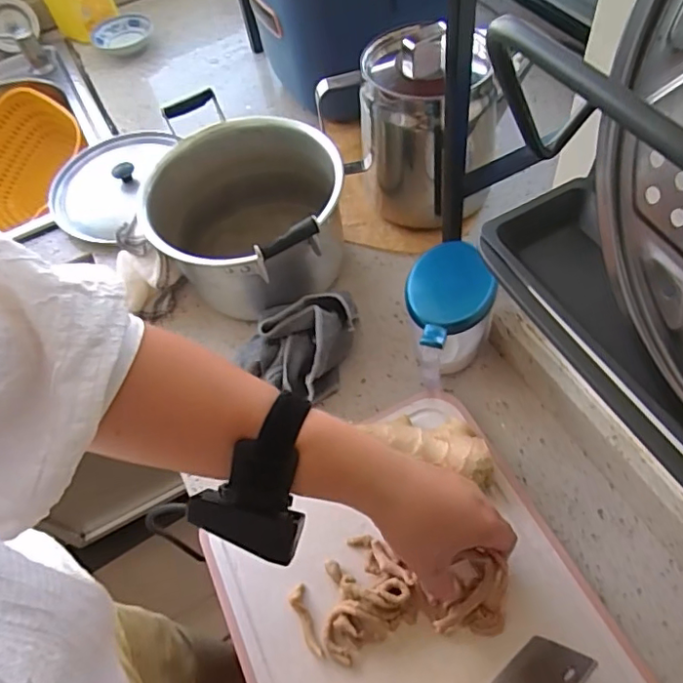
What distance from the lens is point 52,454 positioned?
0.261m

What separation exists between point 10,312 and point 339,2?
0.535m

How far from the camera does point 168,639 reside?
0.514m

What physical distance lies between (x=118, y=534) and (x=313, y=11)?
1063mm

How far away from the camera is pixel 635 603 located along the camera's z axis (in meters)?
0.398

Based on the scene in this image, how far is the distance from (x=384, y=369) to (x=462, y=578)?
0.200 meters

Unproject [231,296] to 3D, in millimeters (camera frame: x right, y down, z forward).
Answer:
(-103, -43, 533)

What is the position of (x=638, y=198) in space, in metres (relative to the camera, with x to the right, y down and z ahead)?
(0.133, -0.064, 0.243)

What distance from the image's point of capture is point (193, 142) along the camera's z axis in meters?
0.573

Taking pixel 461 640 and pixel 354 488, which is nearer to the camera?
pixel 354 488

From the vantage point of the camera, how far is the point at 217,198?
625mm

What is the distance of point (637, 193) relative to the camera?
0.243m

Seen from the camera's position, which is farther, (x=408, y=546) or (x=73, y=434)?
(x=408, y=546)

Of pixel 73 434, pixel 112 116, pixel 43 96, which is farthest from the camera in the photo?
pixel 43 96

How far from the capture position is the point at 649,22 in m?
0.215

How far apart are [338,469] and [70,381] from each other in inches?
5.79

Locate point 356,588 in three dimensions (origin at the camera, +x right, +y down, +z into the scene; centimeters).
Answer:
(1.1, 18.0, 40.1)

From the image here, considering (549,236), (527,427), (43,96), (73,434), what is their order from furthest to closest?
(43,96) > (527,427) > (549,236) > (73,434)

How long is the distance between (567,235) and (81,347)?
266 mm

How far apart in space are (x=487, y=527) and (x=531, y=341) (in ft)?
0.611

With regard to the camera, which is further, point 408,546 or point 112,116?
point 112,116

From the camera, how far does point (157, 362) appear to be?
0.304 meters

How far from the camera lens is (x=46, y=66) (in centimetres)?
90.7
